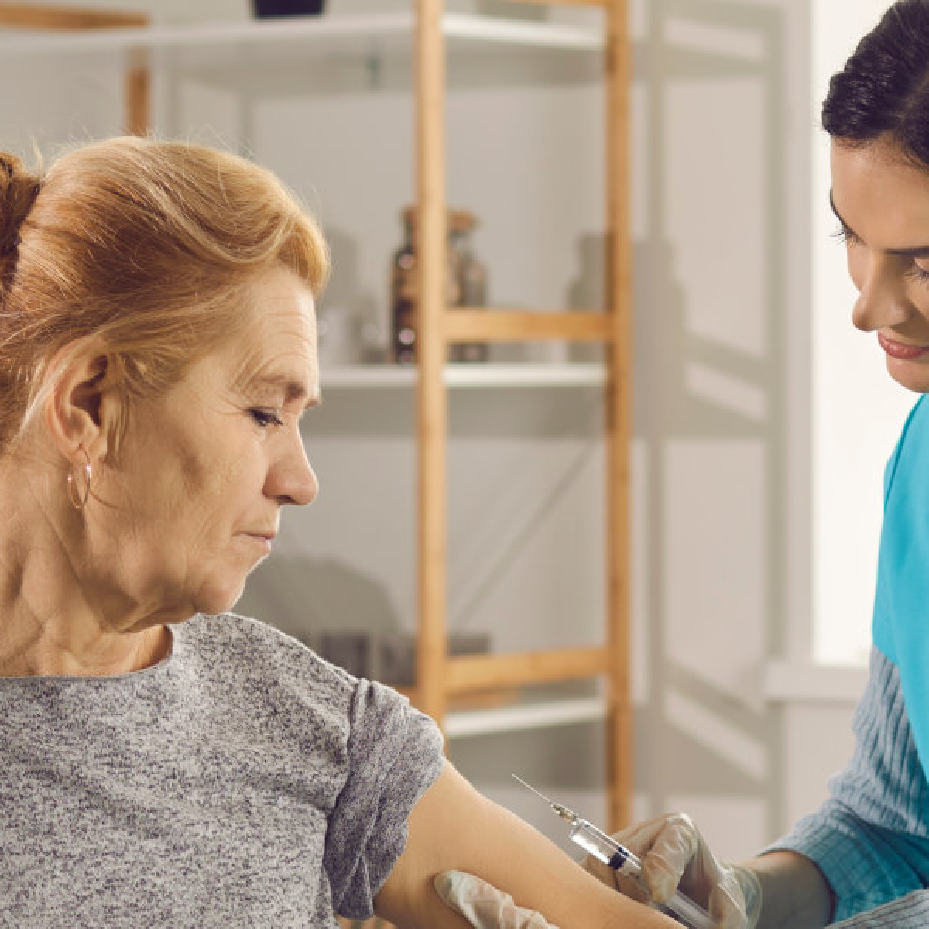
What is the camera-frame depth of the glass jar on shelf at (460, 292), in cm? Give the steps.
Edges: (450, 209), (450, 361)
Actual size parallel to the image plane ≈ 20.1 cm
Size in the image = 361 - 209 = 152 px
Focal length ≈ 2080 px
Depth = focal length × actual size / size in the image = 2080 × 20.1 / 152 = 275.1 cm
